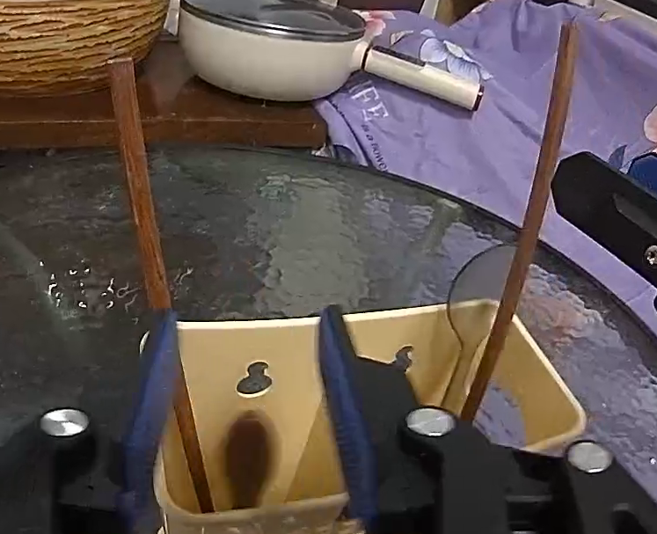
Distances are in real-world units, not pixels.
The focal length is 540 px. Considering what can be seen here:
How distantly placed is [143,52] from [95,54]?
9.9cm

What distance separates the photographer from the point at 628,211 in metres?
0.120

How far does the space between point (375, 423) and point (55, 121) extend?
2.065 feet

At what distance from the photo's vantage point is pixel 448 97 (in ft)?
2.406

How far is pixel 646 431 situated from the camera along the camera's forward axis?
0.385 meters

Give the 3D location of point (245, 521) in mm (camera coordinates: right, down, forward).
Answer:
(-19, 67, 128)

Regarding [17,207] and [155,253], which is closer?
[155,253]

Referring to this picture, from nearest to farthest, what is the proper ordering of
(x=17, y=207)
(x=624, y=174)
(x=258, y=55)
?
1. (x=624, y=174)
2. (x=17, y=207)
3. (x=258, y=55)

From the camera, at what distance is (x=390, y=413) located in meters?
0.089

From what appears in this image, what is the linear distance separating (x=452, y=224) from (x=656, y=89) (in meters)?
0.498

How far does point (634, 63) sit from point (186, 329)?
915 mm

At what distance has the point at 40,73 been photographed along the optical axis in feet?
1.890

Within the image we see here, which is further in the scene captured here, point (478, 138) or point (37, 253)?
point (478, 138)

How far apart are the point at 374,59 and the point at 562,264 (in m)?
0.393

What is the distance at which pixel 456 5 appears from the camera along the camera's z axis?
1.176 m

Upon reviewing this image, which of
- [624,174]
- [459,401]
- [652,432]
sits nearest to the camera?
[624,174]

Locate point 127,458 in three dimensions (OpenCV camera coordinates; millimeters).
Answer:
(-29, 30, 74)

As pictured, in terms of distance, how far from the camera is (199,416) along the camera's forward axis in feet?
0.643

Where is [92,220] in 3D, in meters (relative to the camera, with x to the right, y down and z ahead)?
(-0.214, -0.039, 0.457)

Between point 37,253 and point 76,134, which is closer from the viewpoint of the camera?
point 37,253

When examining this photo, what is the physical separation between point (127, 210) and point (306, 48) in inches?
13.52

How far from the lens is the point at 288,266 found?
473 mm

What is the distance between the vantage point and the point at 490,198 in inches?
28.83
